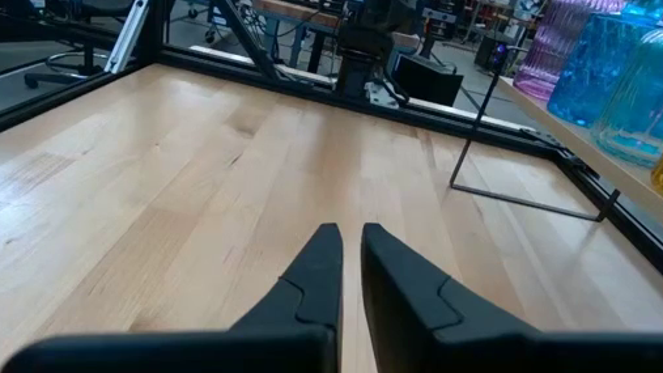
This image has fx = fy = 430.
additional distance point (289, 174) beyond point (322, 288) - 16.1 in
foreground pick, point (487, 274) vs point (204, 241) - Point (204, 241)
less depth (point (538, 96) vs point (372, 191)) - Point (538, 96)
